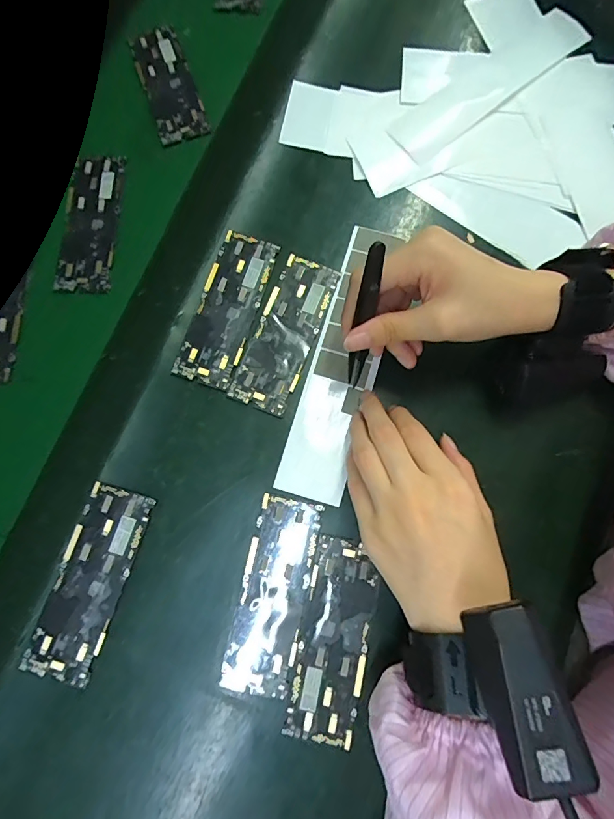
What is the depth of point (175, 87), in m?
0.366
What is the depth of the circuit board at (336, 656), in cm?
27.6
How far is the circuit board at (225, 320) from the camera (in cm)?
32.1
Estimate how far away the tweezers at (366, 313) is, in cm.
26.8
